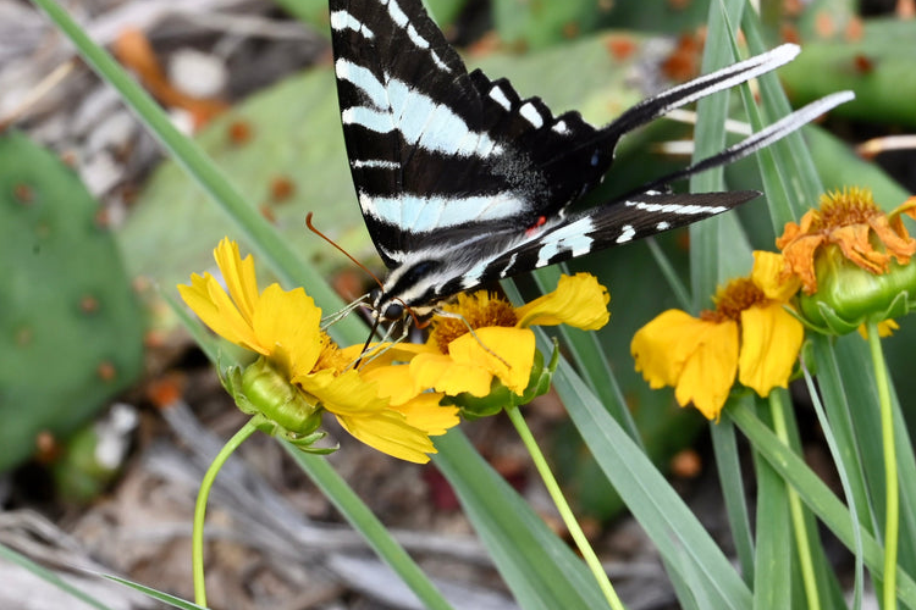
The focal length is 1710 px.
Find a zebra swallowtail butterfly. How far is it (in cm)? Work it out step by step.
Position in the image: (481, 142)
Endpoints: (335, 65), (679, 226)
Apparent size = √((679 − 335)² + (226 − 65)²) = 380 px
True size ≈ 4.7 cm
Depth = focal length × true size ÷ apparent size = 1710 × 4.7 ÷ 380 = 21.1 cm
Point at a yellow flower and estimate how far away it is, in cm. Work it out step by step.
Position in the image: (309, 364)
Endpoints: (192, 281), (434, 452)
Apparent size = √((434 − 192)² + (452 − 281)²) = 296 px
True size ≈ 3.1 cm
Depth = focal length × true size ÷ apparent size = 1710 × 3.1 ÷ 296 = 17.9 cm
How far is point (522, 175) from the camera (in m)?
0.217
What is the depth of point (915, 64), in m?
0.279
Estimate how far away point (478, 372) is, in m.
0.175
